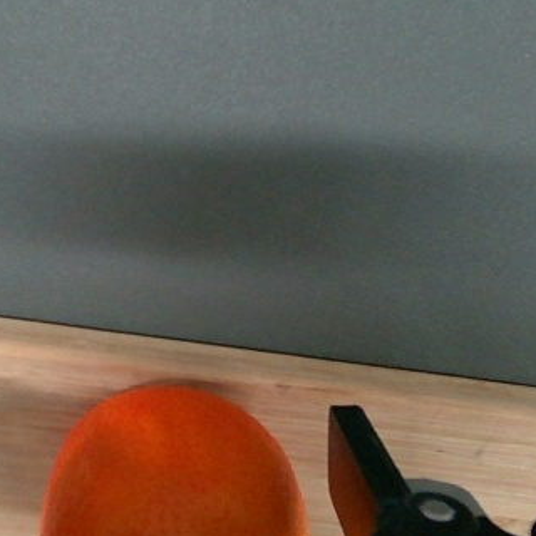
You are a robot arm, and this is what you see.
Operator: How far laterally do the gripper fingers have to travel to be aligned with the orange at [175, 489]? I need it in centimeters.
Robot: 0.9 right
